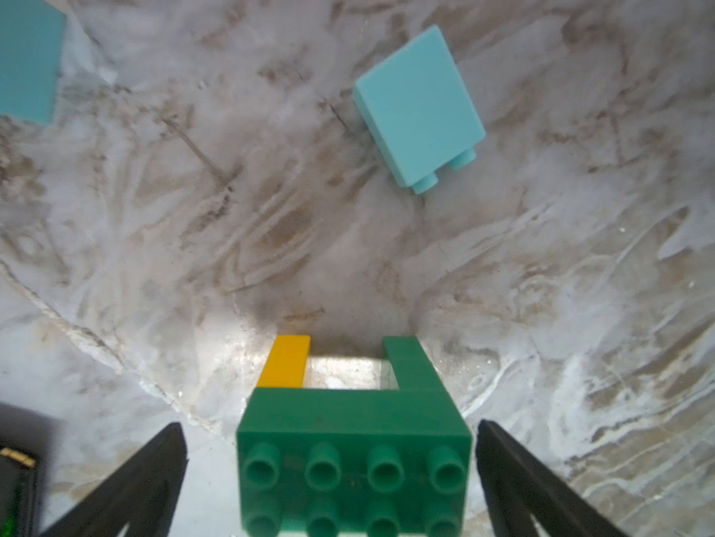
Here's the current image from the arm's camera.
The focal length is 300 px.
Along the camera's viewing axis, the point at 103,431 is 5.3 inches out.
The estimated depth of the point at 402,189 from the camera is 4.9 inches.
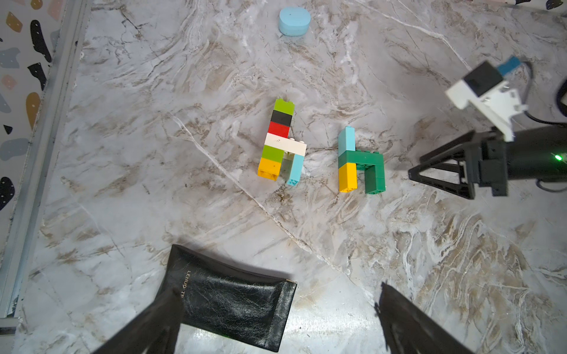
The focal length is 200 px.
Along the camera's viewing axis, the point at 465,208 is 14.5 inches out.
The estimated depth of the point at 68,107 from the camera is 12.1 inches.
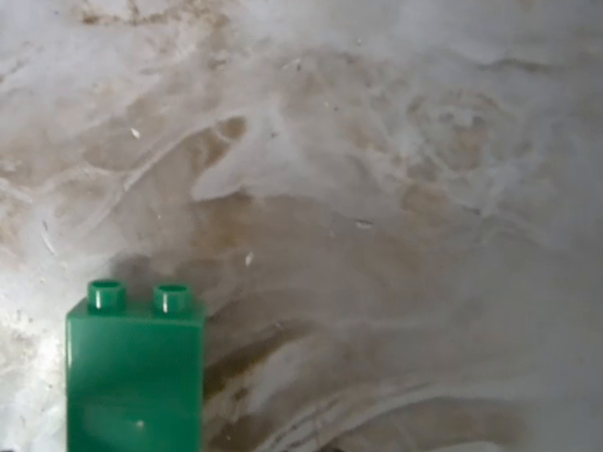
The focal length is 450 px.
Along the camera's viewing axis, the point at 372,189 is 4.6 inches out.
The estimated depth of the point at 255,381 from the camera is 4.6 inches.
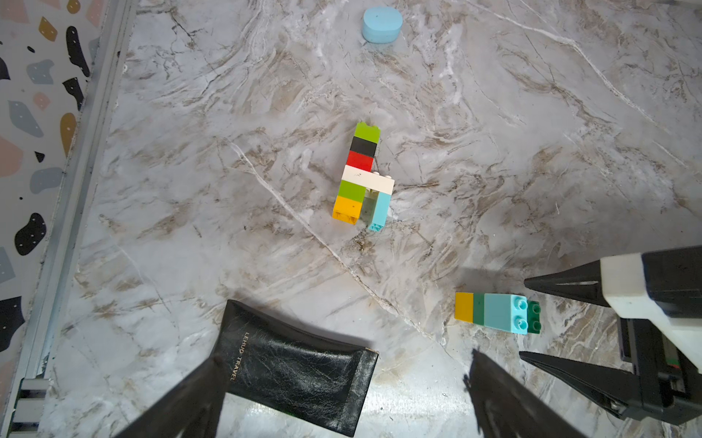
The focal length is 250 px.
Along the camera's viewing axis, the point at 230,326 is 10.5 inches out.
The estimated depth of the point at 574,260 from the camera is 13.8 inches.
